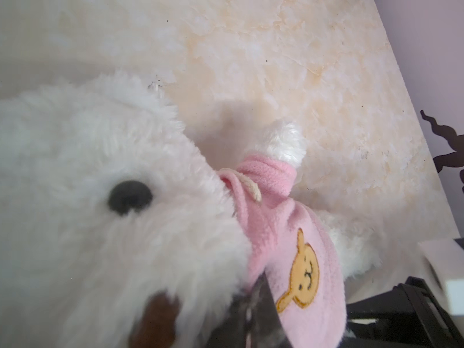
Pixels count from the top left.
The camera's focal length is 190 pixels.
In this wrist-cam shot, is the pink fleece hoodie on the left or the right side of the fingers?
Confirmed: right.
